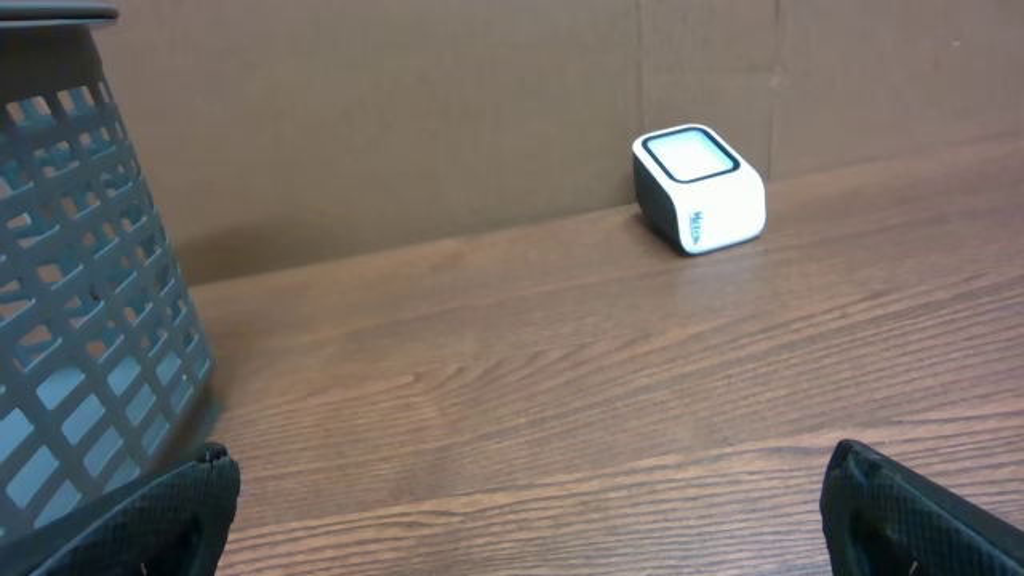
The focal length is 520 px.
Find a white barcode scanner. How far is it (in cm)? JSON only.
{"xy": [698, 184], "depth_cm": 46.7}
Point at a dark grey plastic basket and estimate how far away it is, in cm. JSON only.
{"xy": [104, 349], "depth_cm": 27.8}
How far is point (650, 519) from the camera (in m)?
0.264
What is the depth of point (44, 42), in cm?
25.6
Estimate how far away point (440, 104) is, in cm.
56.4
